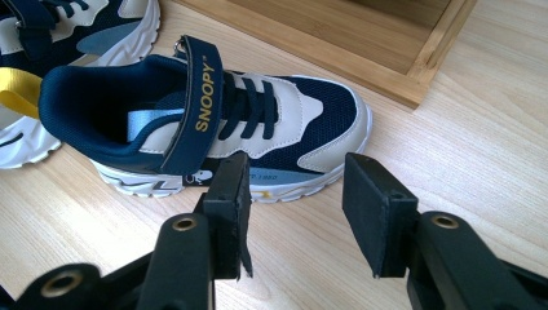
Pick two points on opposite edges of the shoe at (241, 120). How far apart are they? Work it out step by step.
Actual size ≈ 20.1 cm
Edge pixels: (38, 109), (370, 127)
Size in the image = sqrt((370 - 38)^2 + (127 - 109)^2) = 332 px
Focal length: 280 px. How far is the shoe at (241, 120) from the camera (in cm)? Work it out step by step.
Distance = focal length * actual size / size in the image = 280 * 20.1 / 332 = 17.0 cm
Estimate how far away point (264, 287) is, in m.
0.203
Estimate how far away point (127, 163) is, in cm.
16.9
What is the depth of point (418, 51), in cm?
24.7
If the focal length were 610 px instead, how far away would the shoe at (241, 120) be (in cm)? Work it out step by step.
Distance = focal length * actual size / size in the image = 610 * 20.1 / 332 = 36.9 cm
